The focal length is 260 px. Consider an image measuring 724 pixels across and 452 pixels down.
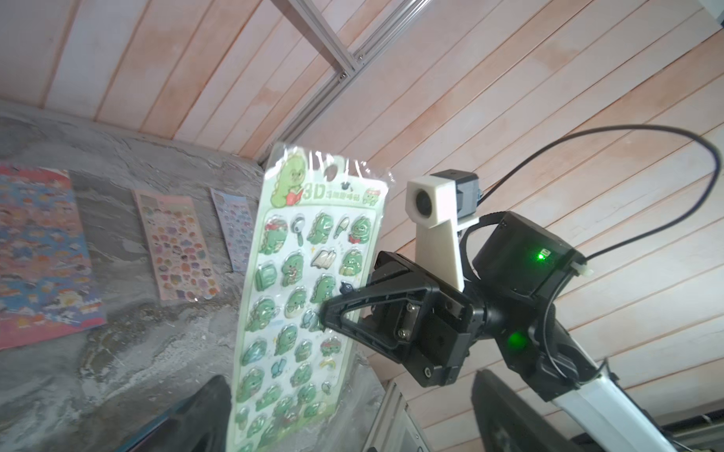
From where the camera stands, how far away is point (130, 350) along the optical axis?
0.31 metres

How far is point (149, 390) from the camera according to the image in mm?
300

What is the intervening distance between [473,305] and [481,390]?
0.347 ft

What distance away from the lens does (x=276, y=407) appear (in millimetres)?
168

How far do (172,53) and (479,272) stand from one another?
57.5 centimetres

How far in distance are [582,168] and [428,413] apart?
677 millimetres

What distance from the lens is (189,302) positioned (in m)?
0.39

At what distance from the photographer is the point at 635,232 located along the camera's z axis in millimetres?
558

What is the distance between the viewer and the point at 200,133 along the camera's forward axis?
0.61 metres

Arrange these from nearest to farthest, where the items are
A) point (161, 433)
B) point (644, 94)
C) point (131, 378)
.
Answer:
1. point (161, 433)
2. point (131, 378)
3. point (644, 94)

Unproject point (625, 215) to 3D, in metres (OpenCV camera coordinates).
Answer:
(0.540, -0.019, 0.563)

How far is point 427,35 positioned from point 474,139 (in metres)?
0.27

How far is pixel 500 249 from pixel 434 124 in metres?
0.51

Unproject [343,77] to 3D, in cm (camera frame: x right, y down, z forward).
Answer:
(-5.1, -36.8, 71.2)

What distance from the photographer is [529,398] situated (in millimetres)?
637

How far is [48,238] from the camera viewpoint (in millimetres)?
298

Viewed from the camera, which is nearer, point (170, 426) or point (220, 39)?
point (170, 426)

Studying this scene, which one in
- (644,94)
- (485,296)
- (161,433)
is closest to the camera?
(161,433)

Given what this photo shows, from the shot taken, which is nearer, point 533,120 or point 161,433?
point 161,433

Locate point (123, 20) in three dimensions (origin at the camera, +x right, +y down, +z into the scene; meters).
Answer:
(-0.347, -0.280, 0.378)

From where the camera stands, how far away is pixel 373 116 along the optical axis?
0.72 metres

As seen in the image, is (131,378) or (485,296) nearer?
(485,296)

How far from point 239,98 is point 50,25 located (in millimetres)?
296
